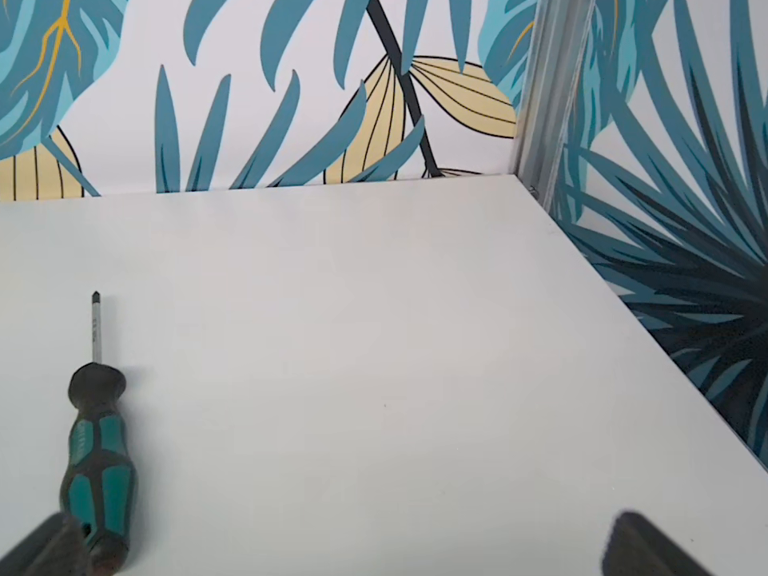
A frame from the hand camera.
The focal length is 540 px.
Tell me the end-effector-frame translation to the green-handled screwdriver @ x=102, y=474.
left by 99 mm, down by 93 mm, forward by 93 mm
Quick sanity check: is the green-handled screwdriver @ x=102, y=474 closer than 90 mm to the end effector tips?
no
